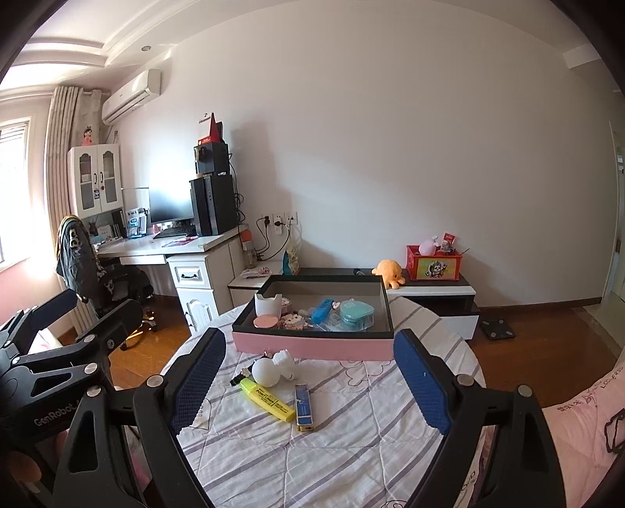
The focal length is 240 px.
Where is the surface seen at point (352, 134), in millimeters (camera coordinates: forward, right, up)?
(1334, 282, 840)

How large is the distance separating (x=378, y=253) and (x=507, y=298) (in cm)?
119.1

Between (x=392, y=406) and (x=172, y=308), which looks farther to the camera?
(x=172, y=308)

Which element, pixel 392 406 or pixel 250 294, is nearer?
pixel 392 406

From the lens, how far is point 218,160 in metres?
1.337

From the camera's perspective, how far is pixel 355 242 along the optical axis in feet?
5.131

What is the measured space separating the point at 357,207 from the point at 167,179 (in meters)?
1.416

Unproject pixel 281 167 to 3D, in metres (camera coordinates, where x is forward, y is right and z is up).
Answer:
(1.495, -0.180, 0.661)

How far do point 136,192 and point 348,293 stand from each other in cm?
230.4

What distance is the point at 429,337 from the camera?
1.325ft

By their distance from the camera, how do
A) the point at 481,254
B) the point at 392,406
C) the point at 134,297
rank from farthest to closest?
the point at 134,297
the point at 481,254
the point at 392,406

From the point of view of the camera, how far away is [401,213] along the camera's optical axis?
56.54 inches

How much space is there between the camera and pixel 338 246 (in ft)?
5.237

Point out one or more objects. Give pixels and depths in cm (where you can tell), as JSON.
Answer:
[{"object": "pink bed", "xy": [578, 430]}, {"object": "black clip", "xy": [238, 378], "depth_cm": 33.6}, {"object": "white ball", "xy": [266, 372], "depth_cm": 32.8}, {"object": "yellow highlighter", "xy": [267, 399], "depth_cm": 29.5}, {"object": "low cabinet", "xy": [429, 291], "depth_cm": 121.1}, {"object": "striped cloth", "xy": [351, 449], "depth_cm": 22.1}]

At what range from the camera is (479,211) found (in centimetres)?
130.2

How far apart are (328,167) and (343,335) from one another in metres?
1.302

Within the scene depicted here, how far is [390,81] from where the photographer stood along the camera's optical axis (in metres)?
1.149

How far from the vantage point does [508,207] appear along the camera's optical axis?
122.9cm
